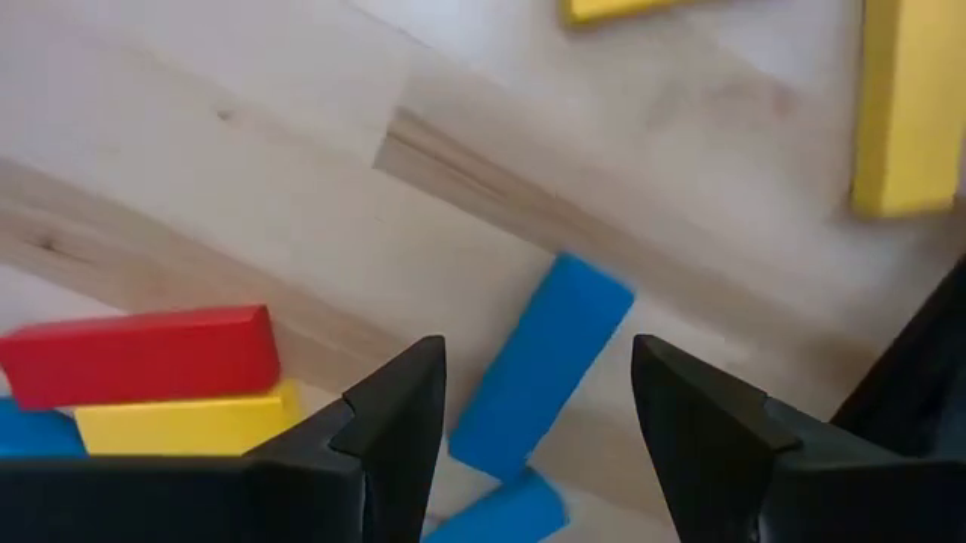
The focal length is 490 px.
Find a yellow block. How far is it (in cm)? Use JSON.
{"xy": [190, 426], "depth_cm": 17.7}
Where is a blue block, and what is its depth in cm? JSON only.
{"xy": [538, 364], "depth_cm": 17.7}
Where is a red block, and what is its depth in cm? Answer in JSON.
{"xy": [144, 358], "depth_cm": 16.8}
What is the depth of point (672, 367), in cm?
8.6
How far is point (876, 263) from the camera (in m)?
0.178
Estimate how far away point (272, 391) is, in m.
0.178
